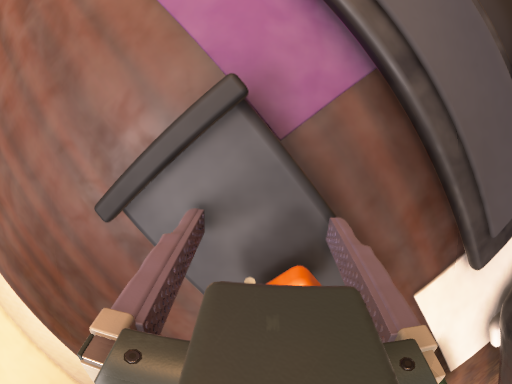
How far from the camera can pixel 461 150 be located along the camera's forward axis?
0.16 metres

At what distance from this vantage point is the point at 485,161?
15.0cm

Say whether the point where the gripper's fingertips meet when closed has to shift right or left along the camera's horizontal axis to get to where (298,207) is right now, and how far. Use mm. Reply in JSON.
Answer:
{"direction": "right", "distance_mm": 21}

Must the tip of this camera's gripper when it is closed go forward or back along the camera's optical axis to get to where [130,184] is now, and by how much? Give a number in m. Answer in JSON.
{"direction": "back", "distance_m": 0.019}

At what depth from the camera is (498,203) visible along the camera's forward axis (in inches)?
6.29

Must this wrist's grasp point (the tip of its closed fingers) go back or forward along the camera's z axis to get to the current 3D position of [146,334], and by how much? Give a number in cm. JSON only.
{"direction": "back", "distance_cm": 11.2}

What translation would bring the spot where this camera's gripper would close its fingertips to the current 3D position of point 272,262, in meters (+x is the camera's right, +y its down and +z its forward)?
(0.005, 0.028, 0.011)

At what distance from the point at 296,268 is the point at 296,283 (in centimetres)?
1.3

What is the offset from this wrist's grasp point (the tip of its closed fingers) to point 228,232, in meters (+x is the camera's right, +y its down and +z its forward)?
(-0.025, 0.006, 0.005)

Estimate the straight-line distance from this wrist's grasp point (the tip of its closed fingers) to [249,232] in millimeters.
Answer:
13

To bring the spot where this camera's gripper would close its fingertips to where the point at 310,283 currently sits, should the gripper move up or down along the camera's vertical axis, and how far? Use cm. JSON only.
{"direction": "down", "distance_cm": 3.0}

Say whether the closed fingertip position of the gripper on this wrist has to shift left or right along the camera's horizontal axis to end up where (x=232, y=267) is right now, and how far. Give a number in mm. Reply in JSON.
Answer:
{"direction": "left", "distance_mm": 24}

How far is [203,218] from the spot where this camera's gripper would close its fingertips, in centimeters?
4.1

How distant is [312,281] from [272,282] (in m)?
0.03

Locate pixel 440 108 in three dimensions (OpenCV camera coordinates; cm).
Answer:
(13.4, -6.1, 14.9)

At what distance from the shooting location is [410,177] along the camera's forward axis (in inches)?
7.55

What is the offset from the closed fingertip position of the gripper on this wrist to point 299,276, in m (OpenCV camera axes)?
(0.018, 0.026, -0.027)

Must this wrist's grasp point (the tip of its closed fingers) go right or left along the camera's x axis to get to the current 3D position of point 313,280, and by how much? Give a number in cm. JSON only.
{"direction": "right", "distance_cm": 2.7}

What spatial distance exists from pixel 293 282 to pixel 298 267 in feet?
0.04

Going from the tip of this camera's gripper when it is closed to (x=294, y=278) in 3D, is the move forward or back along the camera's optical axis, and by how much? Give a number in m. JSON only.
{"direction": "back", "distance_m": 0.026}
